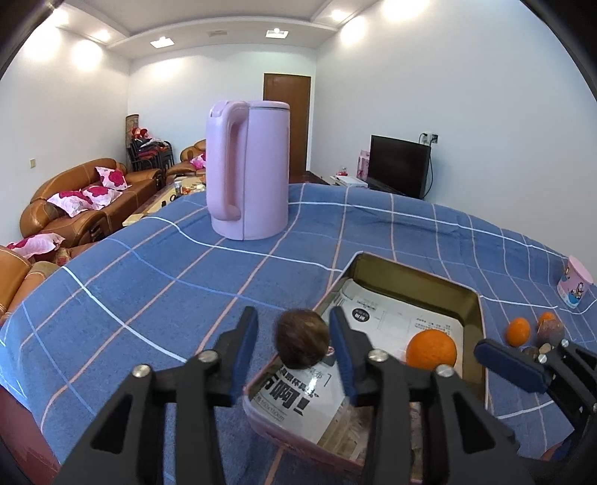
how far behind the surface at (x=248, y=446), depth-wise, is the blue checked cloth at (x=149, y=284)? Taking the surface at (x=248, y=446) as the reference, the blue checked cloth at (x=149, y=284) is farther away by 12.6 cm.
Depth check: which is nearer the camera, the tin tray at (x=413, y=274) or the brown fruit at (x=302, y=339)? The tin tray at (x=413, y=274) and the brown fruit at (x=302, y=339) differ in depth, and the closer of them is the brown fruit.
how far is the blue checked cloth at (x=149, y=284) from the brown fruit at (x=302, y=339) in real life Going straight from the brown fruit at (x=302, y=339) to the blue checked cloth at (x=149, y=284) covers 20.9 cm.
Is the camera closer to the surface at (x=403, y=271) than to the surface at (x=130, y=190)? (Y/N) Y
